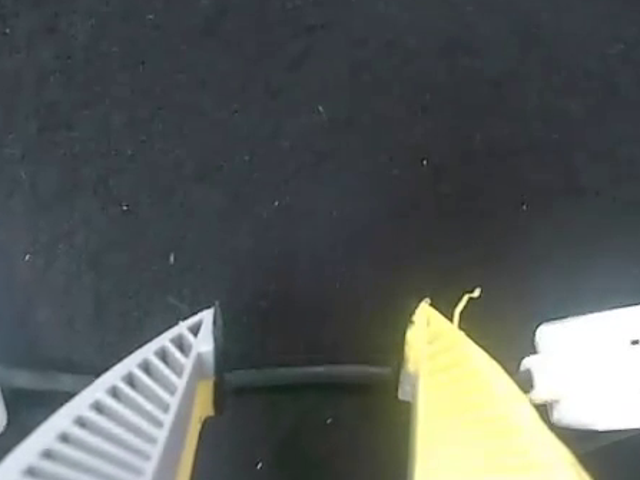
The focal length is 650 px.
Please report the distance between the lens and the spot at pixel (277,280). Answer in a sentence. The spot at pixel (277,280) is at a depth of 180 mm.
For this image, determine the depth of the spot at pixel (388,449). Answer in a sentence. The picture puts the spot at pixel (388,449) at a depth of 172 mm.
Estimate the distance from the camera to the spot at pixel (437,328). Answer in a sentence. The camera is separated from the spot at pixel (437,328) by 129 mm.
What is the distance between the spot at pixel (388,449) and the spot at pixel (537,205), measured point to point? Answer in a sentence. The spot at pixel (388,449) and the spot at pixel (537,205) sit about 87 mm from each other.
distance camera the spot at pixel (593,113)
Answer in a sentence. The picture puts the spot at pixel (593,113) at a depth of 220 mm.
